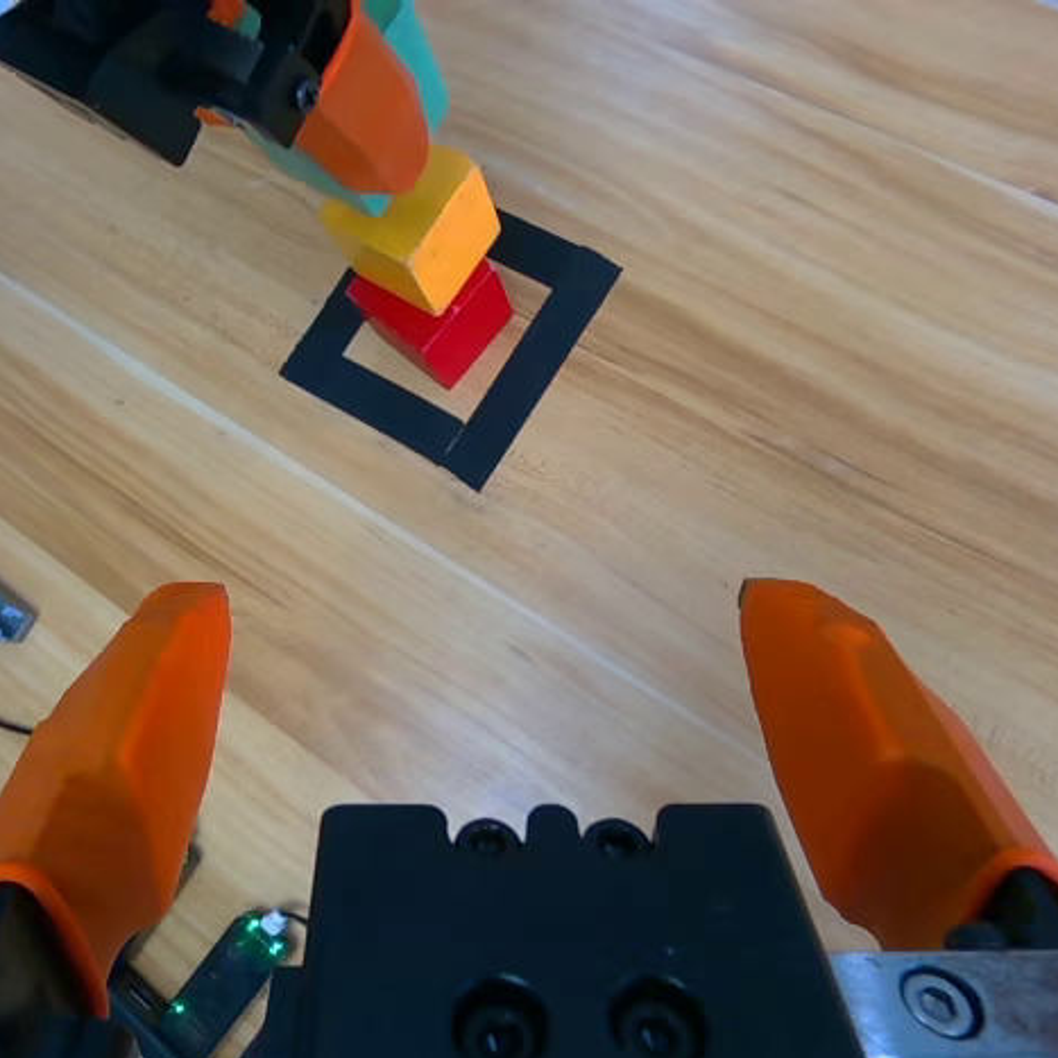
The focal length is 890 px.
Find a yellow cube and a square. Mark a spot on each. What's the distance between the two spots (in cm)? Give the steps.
Yellow cube: at (417, 250), depth ≈ 27.2 cm
Square: at (578, 277), depth ≈ 34.4 cm
Gap across the image ≈ 6.1 cm
Depth gap = 34.4 - 27.2 = 7.2 cm
Total distance = √(gap across the image² + depth gap²) = √(6.1² + 7.2²) = 9.4 cm
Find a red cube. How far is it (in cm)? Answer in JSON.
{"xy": [442, 345], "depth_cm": 32.1}
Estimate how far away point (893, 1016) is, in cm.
7.0
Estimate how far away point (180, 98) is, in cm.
16.7
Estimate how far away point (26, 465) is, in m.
0.393
